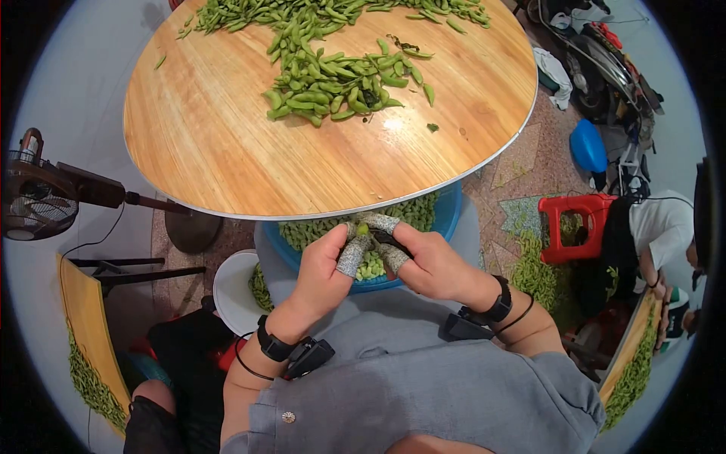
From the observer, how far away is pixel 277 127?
0.303 meters

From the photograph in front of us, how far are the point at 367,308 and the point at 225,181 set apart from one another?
0.299m

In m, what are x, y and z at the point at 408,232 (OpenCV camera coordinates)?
(0.052, 0.016, 0.244)

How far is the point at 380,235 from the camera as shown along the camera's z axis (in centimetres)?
25.8

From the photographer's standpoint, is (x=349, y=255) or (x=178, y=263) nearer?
(x=349, y=255)

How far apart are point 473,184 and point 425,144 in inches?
36.87

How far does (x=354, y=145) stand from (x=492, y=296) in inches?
10.28

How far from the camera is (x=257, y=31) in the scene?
32.2cm

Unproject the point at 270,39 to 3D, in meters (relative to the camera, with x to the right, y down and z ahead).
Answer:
(-0.170, -0.339, 0.320)

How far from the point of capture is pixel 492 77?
1.075 feet

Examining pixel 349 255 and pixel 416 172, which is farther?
pixel 416 172

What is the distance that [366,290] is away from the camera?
422 mm

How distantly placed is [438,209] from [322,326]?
0.350m

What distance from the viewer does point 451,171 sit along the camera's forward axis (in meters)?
0.305

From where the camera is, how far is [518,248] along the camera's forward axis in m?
1.057

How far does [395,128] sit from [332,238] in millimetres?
178

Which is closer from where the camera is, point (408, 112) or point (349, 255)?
point (349, 255)

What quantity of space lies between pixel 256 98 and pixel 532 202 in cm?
143.5

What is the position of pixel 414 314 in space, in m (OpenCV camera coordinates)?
(0.085, 0.150, 0.332)

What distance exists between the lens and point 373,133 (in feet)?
1.006

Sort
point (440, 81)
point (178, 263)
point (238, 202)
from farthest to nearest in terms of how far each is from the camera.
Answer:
point (178, 263), point (440, 81), point (238, 202)

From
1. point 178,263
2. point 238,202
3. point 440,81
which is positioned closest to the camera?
point 238,202

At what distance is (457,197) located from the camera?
0.453m
